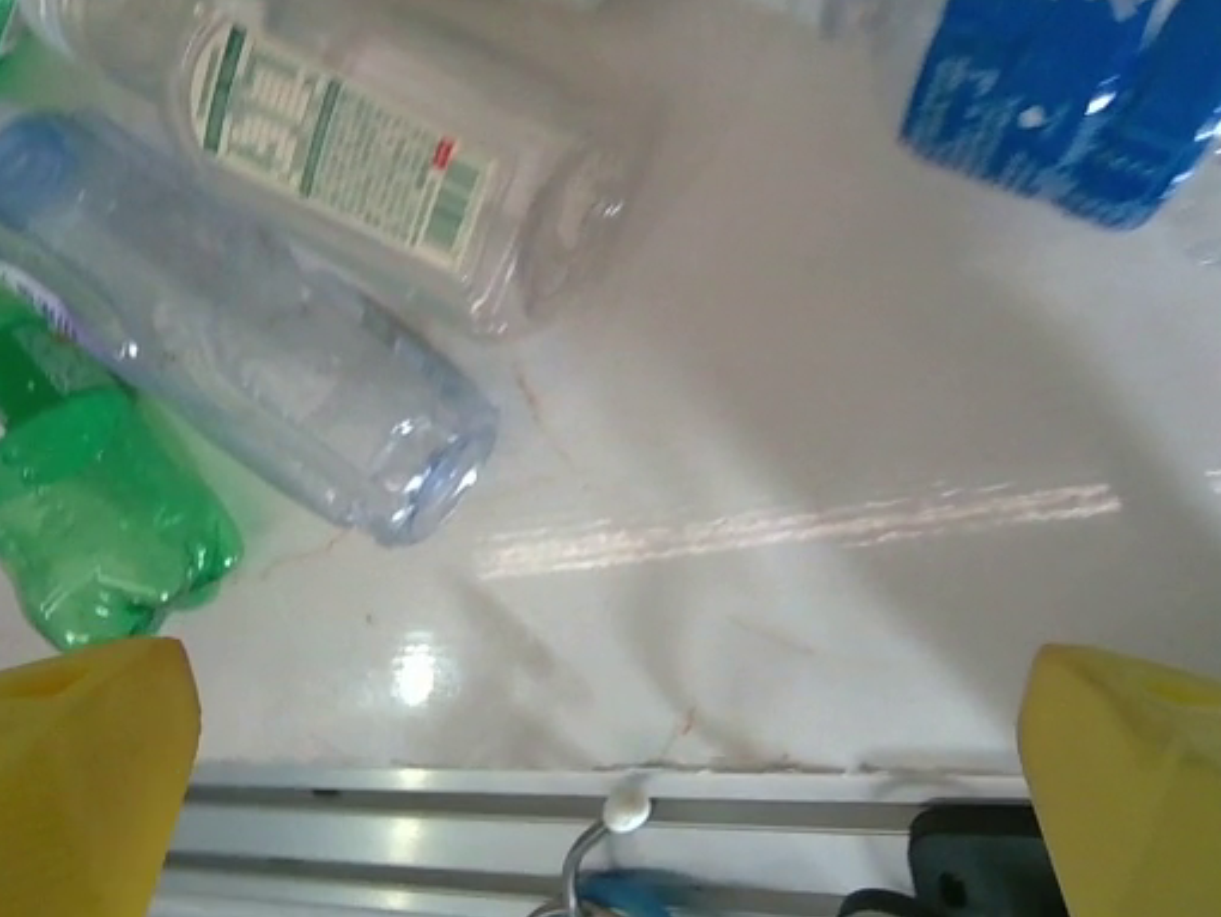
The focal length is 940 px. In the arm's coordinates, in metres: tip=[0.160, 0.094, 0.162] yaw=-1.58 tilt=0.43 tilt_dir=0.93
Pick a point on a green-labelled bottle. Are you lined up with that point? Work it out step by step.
Green-labelled bottle: pixel (22, 441)
Where the gripper would land: (821, 365)
Gap right in the image ≈ -0.218 m
Gap up in the image ≈ -0.031 m
Image right, in the arm's axes = (cos(yaw), sin(yaw)) = (cos(-1.58), sin(-1.58)) = (-0.009, -1.000)
Image up, in the arm's axes = (-sin(yaw), cos(yaw)) = (1.000, -0.009)
Move = gap right × image right + gap up × image up = -0.218 × (-0.009, -1.000) + (-0.031) × (1.000, -0.009) = (-0.029, 0.218) m
New position = tip + move = (0.160, 0.094) + (-0.029, 0.218) = (0.131, 0.312) m
Length of the move = √((-0.029)² + 0.218²) = 0.220 m
Lined up (within 0.02 m)? 0.220 ≥ 0.02, so no
